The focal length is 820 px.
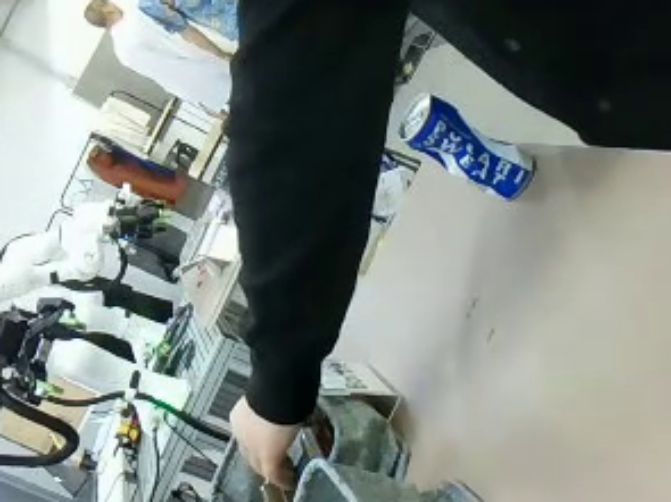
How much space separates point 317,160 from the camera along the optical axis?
23.52 inches

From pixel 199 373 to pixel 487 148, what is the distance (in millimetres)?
1683

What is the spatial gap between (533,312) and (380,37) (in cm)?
26.0

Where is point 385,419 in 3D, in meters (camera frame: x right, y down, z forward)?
(0.050, 0.170, 0.820)

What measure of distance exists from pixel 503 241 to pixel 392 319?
0.205m

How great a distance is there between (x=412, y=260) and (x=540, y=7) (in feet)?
1.249

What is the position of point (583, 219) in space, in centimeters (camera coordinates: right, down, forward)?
(20.4, -2.8, 65.9)

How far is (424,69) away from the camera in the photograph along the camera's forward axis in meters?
4.085

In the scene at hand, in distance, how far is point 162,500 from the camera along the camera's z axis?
7.716ft

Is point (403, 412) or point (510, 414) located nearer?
point (510, 414)

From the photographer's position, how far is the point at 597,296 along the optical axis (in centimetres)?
59.5

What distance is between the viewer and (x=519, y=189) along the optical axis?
2.568 feet

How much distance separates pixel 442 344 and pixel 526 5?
0.333 m

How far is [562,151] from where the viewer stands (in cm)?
74.1

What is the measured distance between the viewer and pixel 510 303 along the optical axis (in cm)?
70.7

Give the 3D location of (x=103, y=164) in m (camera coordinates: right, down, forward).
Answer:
(-1.567, -0.596, 5.396)

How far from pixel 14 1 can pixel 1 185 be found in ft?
4.309

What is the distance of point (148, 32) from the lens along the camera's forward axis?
431.8 cm

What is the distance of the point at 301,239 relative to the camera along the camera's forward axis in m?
0.623
